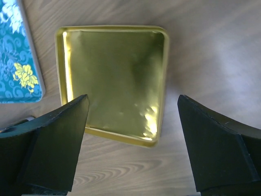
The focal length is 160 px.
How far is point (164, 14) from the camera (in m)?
0.203
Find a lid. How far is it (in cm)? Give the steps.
Position in the image: (119, 78)
Opposite edges: (110, 138), (112, 25)
Size in the image = √((112 − 110)² + (138 − 25)²) = 113 px
Actual size ≈ 18.0 cm
Distance = focal length × actual size ÷ size in the image = 160 × 18.0 ÷ 113 = 25.5 cm
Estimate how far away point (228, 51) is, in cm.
19.1
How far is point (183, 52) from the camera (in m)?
0.208
